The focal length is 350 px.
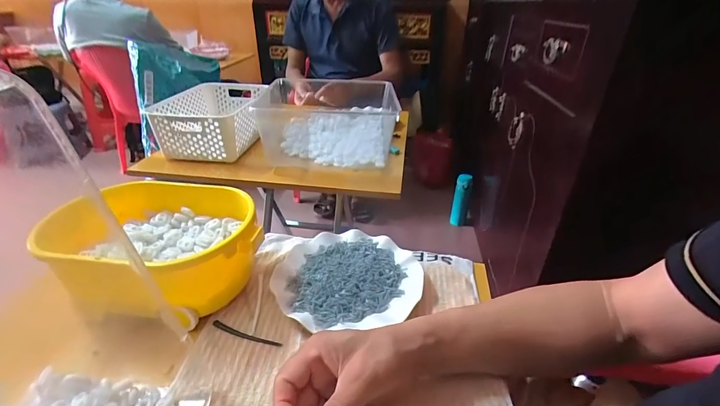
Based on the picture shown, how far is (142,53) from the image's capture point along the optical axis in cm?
131.6

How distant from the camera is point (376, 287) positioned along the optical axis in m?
0.437

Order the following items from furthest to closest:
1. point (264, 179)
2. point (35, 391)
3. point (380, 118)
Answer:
1. point (380, 118)
2. point (264, 179)
3. point (35, 391)

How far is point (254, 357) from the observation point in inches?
14.42

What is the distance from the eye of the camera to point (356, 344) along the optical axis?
11.56 inches

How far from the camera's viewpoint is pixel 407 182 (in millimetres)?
1786

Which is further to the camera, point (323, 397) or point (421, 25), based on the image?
point (421, 25)

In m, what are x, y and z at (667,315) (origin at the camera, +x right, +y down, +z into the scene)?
(0.262, 0.096, 0.297)

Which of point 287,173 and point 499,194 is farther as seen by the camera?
point 499,194

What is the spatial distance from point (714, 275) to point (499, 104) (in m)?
1.062

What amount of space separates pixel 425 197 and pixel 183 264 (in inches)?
62.83

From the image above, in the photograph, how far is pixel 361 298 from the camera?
1.384ft

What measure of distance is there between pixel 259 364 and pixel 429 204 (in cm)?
158.6

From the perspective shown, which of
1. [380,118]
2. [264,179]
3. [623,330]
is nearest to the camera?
[623,330]

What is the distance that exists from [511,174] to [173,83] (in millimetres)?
1296

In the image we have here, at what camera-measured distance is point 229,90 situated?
96.5cm

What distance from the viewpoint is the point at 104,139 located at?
220.0cm

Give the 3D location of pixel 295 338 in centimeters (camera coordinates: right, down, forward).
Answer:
(-7.1, 14.8, 38.1)

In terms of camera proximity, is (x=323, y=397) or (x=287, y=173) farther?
(x=287, y=173)

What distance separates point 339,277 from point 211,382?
0.585ft

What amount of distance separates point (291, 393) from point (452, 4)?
6.939 feet

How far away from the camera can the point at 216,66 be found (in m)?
1.427

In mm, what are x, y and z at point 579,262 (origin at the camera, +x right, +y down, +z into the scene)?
(400, 108, 634)
